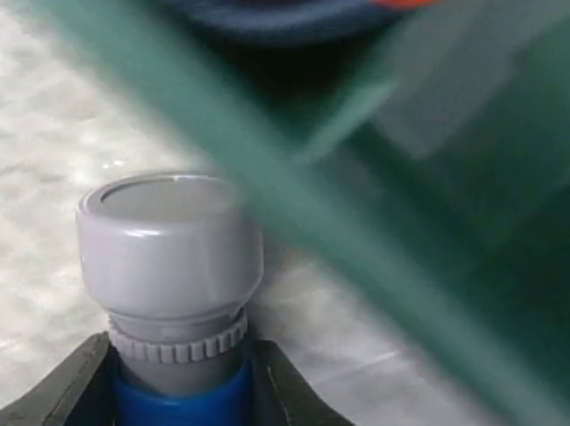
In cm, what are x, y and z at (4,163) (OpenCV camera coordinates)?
(-5.5, -1.0, 13.6)

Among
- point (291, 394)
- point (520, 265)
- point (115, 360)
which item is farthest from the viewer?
point (520, 265)

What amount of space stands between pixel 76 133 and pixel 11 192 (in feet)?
0.060

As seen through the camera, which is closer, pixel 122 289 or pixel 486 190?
pixel 122 289

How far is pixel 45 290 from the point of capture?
14.4 centimetres

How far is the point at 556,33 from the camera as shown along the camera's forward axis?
138mm

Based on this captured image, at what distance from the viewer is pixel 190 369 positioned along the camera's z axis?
12.2cm

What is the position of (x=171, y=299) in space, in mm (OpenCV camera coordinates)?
(-19, 14, 114)

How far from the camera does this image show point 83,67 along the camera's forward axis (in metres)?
0.132

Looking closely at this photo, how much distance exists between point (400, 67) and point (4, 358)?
10.2cm

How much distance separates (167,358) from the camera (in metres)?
0.120

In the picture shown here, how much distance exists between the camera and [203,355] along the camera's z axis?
121mm

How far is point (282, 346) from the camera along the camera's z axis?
15.2 centimetres

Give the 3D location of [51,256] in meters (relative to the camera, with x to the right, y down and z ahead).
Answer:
(-0.048, 0.009, 0.142)

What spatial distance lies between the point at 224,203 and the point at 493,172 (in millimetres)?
57

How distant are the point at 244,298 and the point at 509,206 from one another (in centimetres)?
5.9

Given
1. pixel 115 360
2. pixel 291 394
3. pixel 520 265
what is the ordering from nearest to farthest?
pixel 291 394 → pixel 115 360 → pixel 520 265

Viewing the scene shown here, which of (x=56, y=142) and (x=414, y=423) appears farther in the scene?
(x=414, y=423)

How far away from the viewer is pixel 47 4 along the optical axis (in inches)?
5.03

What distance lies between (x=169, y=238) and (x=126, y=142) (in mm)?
33

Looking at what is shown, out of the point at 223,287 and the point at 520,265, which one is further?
the point at 520,265

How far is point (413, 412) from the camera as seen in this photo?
0.522ft
